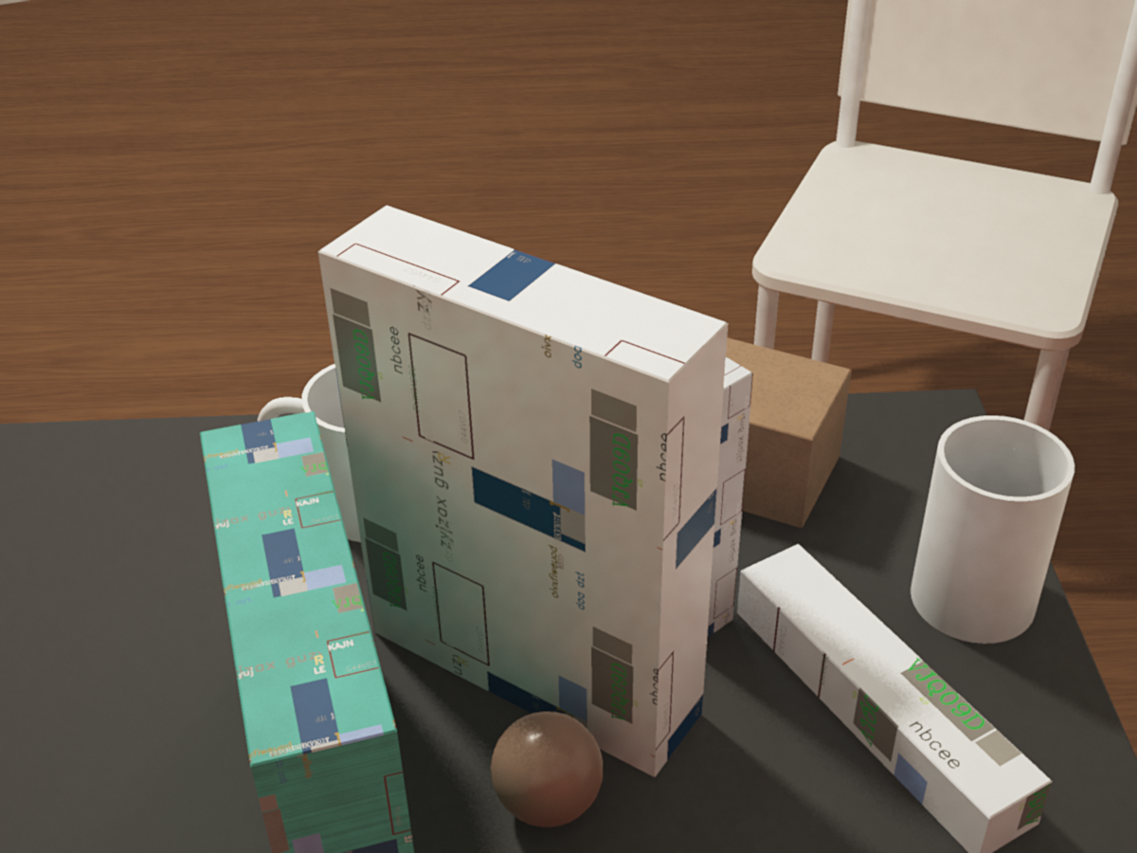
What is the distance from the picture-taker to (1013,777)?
698mm

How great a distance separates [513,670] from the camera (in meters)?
0.766

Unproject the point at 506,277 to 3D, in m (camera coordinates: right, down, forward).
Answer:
(-0.028, -0.068, 0.645)

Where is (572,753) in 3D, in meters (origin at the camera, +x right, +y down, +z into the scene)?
(0.002, 0.161, 0.694)

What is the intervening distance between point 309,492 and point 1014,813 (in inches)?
14.87

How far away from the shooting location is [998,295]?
72.93 inches

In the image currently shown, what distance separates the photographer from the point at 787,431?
2.800ft

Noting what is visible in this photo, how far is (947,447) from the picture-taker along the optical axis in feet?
2.614

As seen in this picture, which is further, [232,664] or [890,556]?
[890,556]

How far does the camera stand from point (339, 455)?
847 mm

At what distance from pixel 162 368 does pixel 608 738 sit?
6.416ft

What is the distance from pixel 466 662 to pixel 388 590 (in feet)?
0.195

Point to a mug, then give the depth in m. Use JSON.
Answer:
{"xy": [988, 533], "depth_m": 0.764}

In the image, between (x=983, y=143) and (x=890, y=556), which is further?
(x=983, y=143)

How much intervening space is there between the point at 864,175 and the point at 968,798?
5.059 ft

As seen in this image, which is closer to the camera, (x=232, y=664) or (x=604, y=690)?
(x=604, y=690)

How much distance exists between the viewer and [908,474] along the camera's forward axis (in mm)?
933

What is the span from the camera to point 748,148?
3.150 meters
